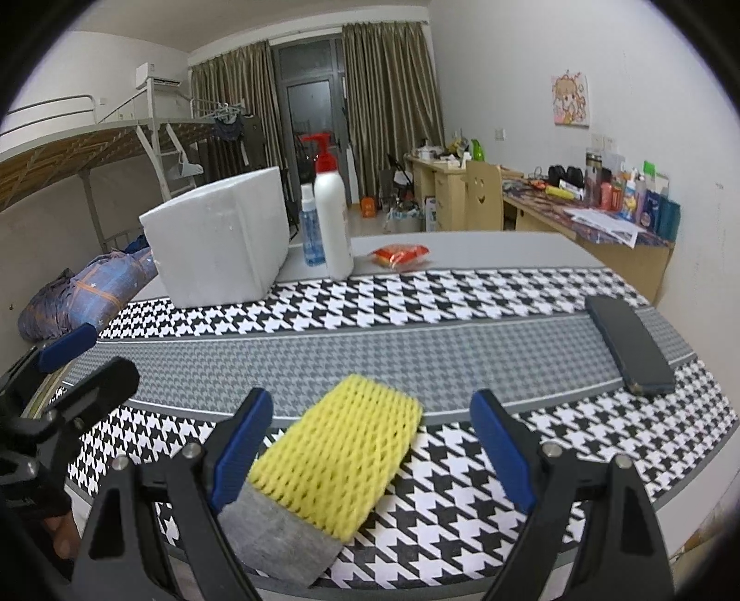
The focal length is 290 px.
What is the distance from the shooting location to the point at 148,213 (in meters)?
0.280

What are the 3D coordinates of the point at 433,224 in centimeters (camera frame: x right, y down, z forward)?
(58.5, -83.9, 250.5)

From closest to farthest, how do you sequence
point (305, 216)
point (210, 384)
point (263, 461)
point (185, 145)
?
point (263, 461) < point (210, 384) < point (305, 216) < point (185, 145)

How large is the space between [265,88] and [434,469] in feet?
13.772

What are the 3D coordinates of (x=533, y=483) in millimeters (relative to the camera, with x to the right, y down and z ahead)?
(47, 48, 61)

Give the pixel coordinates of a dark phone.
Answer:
(632, 345)

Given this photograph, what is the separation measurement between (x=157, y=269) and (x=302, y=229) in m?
0.238

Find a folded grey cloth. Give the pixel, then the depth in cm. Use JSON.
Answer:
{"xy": [278, 541], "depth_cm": 11.4}

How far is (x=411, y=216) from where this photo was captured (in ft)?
7.897

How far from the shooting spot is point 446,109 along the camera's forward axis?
2.740 m

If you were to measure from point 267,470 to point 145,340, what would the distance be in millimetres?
323

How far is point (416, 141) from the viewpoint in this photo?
3.176 metres

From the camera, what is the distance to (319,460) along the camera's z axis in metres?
0.146

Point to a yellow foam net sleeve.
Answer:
(342, 458)

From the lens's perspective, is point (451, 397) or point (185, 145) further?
point (185, 145)

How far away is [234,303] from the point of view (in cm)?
36.7

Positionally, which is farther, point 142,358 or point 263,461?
point 142,358

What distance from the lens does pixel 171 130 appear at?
1.382 m

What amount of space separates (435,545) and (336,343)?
0.671ft

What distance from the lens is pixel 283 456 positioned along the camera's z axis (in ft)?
0.477
